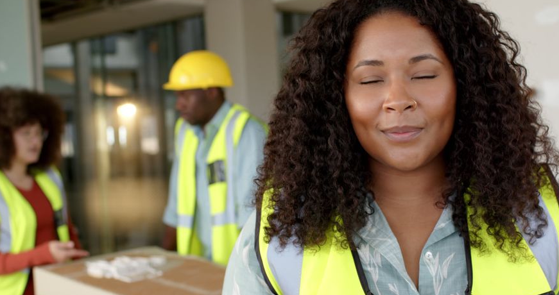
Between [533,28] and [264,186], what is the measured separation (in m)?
2.63

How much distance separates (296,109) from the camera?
131cm

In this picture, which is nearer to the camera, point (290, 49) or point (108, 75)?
point (290, 49)

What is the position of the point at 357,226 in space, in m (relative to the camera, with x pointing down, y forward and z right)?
(0.14, 1.25, 0.14)

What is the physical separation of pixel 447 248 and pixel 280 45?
770 centimetres

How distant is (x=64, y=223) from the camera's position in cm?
362

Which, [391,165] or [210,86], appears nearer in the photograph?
[391,165]

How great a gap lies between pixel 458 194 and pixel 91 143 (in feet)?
30.7

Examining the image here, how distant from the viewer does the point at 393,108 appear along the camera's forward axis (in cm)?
119

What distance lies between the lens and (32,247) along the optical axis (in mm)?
3396

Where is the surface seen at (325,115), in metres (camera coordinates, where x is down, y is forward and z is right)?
(-0.06, 1.31, 0.09)

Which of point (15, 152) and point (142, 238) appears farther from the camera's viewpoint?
point (142, 238)

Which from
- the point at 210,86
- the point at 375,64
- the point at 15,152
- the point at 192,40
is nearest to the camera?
the point at 375,64

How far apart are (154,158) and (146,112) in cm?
64

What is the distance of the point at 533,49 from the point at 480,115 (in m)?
2.52

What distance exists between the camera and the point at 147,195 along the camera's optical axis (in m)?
9.97

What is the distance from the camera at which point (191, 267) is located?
2.97 meters

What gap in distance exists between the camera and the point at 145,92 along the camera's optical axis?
9.78m

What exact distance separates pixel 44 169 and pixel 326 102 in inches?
107

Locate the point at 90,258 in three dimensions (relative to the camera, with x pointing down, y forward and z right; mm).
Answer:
(504, 3223, -857)

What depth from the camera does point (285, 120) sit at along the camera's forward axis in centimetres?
134

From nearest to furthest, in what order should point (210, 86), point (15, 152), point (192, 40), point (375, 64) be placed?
point (375, 64), point (15, 152), point (210, 86), point (192, 40)

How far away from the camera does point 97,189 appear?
399 inches
